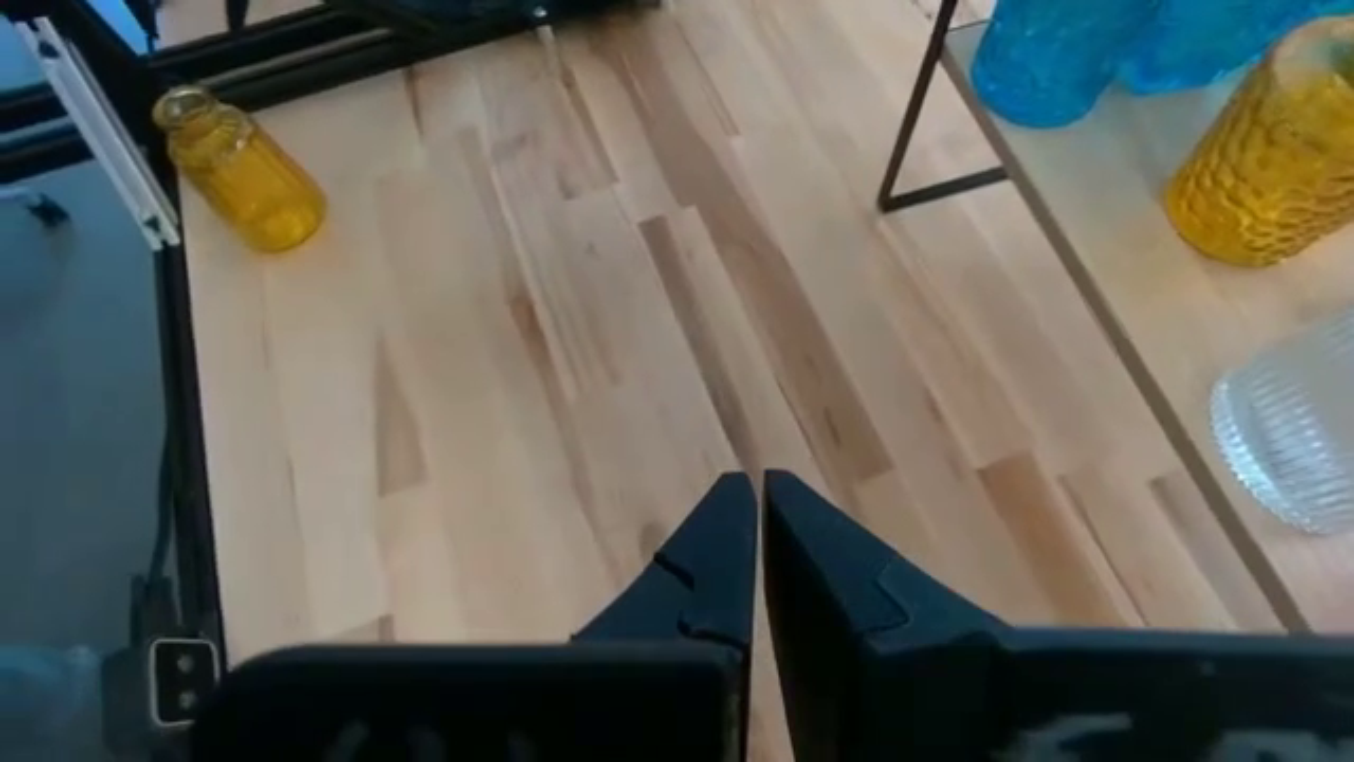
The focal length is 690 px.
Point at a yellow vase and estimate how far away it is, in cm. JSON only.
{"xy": [257, 187], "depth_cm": 45.4}
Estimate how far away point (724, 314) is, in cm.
46.6
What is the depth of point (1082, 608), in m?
0.385
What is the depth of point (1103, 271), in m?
0.303
